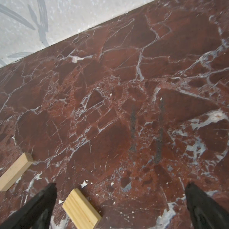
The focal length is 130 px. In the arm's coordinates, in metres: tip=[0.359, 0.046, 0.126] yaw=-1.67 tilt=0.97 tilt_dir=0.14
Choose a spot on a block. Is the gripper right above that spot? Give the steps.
Block: pixel (81, 211)
Spot straight below the gripper: (143, 186)
Error right in the image ≈ -0.092 m
Error up in the image ≈ -0.031 m
Image right, in the arm's axes = (cos(yaw), sin(yaw)) = (cos(-1.67), sin(-1.67)) = (-0.099, -0.995)
Image up, in the arm's axes = (-sin(yaw), cos(yaw)) = (0.995, -0.099)
Move = error right · image right + error up · image up = -0.092 · (-0.099, -0.995) + (-0.031) · (0.995, -0.099) = (-0.022, 0.095) m
Goal = tip + move = (0.359, 0.046) + (-0.022, 0.095) = (0.337, 0.141) m
Length of the move = √((-0.022)² + 0.095²) = 0.098 m
Lined up (within 0.02 m)? 0.098 ≥ 0.02, so no
